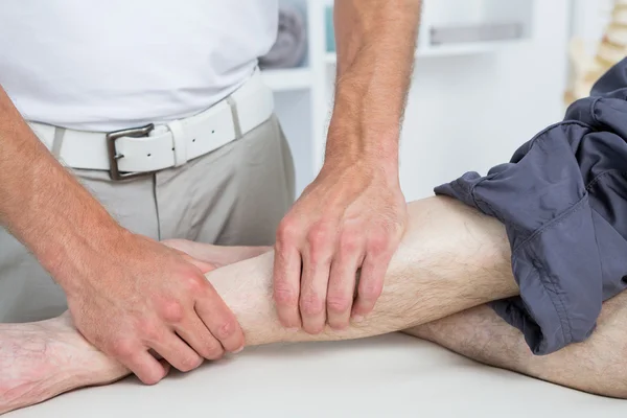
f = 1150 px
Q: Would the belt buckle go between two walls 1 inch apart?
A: no
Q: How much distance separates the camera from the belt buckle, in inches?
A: 43.5 inches
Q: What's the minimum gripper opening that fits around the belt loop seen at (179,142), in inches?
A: 0.5 inches
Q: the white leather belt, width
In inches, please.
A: 1.6 inches
